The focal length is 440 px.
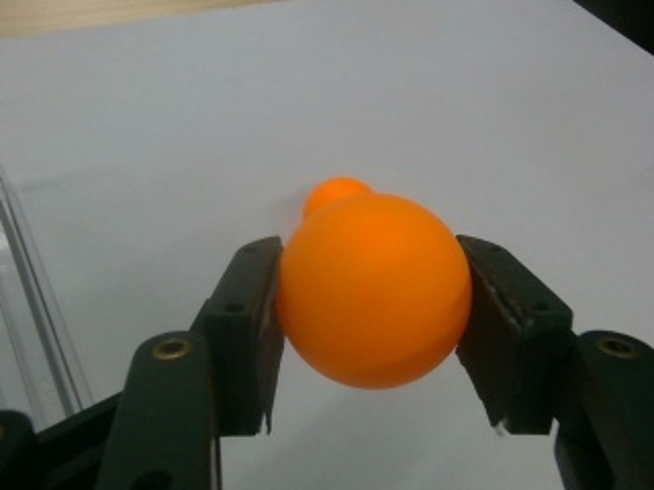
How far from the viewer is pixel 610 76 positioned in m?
0.419

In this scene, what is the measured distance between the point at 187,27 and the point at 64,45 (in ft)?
0.263

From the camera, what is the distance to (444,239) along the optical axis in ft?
0.250

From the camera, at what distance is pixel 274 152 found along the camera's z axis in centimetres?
26.0

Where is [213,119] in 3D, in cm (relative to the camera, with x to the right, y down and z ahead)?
(-6.8, -7.5, 26.4)

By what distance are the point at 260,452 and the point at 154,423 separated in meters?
0.132

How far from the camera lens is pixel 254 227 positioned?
0.745 feet

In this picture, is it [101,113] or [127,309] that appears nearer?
[127,309]

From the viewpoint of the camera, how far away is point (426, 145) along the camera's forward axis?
29.6 cm

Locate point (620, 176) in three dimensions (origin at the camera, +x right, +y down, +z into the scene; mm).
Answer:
(218, -51, 328)

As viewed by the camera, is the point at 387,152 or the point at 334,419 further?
the point at 387,152

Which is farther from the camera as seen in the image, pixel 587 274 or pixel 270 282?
pixel 587 274

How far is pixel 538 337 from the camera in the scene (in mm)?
61

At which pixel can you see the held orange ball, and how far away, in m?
[372, 292], 0.069 m

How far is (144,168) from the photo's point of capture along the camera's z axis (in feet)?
0.760

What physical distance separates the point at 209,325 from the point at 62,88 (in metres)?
0.248

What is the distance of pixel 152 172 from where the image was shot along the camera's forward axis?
0.761 feet

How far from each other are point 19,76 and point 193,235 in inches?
5.67
